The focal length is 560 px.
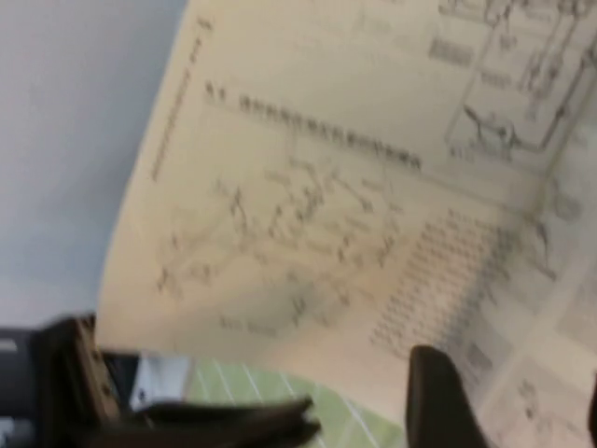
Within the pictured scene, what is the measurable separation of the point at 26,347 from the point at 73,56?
0.821m

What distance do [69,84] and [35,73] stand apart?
0.052 m

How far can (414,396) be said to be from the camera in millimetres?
97

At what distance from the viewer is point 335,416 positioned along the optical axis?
0.370m

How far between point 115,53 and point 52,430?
841 millimetres

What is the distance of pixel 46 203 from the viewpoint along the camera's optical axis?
3.428ft

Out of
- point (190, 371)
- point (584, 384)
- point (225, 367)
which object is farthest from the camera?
point (190, 371)

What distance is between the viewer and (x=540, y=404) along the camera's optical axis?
8.32 inches

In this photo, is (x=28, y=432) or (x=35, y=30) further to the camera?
(x=35, y=30)

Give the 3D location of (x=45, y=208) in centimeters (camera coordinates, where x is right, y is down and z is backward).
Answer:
(-46.2, -5.2, -105.0)

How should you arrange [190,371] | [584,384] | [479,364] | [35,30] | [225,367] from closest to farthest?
[584,384] → [479,364] → [225,367] → [190,371] → [35,30]

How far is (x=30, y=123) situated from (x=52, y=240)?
234 mm

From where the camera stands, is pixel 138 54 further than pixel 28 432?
Yes

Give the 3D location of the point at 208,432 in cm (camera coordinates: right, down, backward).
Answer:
(-3.0, 6.6, -19.2)

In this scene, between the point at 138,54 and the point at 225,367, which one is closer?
the point at 225,367

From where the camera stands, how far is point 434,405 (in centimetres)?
9.1

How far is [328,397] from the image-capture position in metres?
0.380

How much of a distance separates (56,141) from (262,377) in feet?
2.266

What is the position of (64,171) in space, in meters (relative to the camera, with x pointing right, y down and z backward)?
(-0.414, -0.117, -1.020)

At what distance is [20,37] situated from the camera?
896 millimetres

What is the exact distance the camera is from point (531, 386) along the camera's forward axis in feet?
0.706

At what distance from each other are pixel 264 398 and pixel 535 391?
0.986ft

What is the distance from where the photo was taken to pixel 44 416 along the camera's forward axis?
21.3 centimetres
